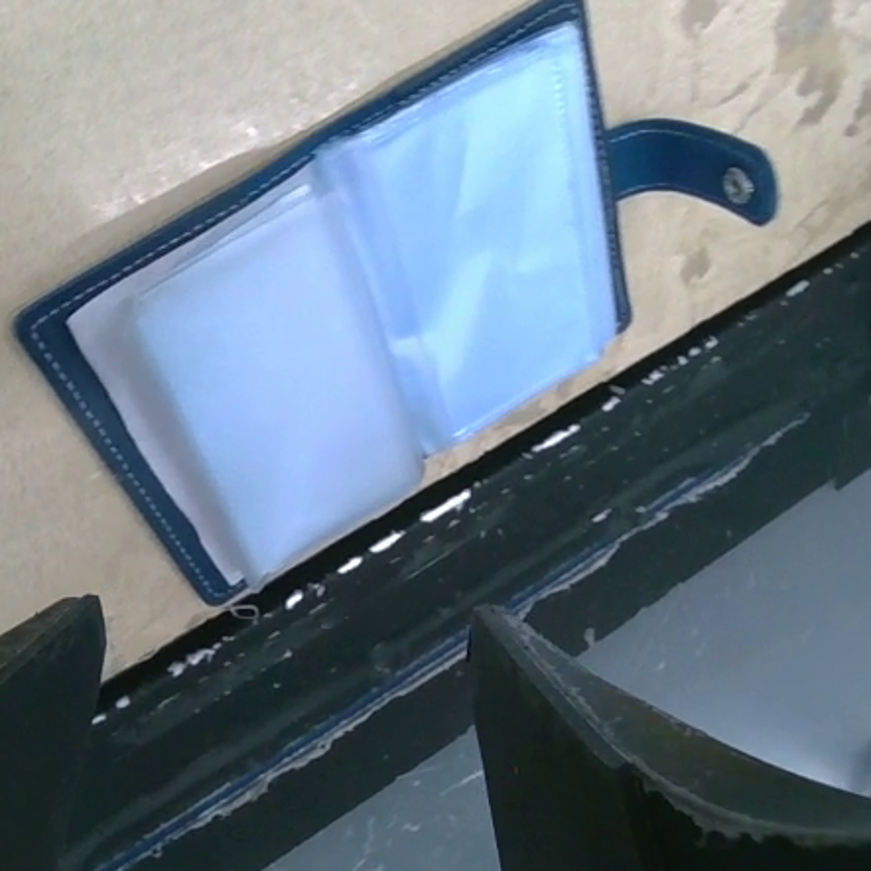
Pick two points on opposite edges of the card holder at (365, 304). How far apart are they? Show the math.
Actual size: about 15.1 cm
Opposite edges: (113, 466), (606, 166)
Size in pixels = sqrt((606 - 113)^2 + (466 - 166)^2) = 577 px
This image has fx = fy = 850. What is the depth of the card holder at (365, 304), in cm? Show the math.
Depth = focal length * actual size / size in pixels = 850 * 15.1 / 577 = 22.2 cm
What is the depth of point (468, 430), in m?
0.248
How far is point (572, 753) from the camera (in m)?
0.089
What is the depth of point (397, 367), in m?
0.227
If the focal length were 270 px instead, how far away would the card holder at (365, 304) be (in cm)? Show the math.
Depth = focal length * actual size / size in pixels = 270 * 15.1 / 577 = 7.1 cm
